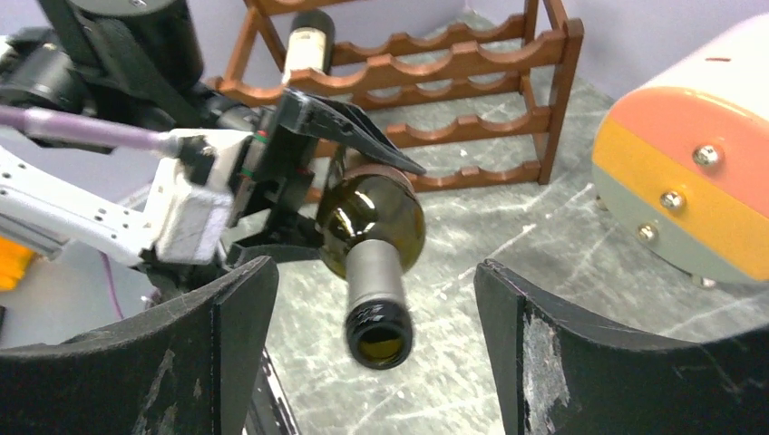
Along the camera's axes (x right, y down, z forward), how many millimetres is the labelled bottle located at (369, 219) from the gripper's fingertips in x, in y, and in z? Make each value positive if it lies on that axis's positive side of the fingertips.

-7, -16, 82

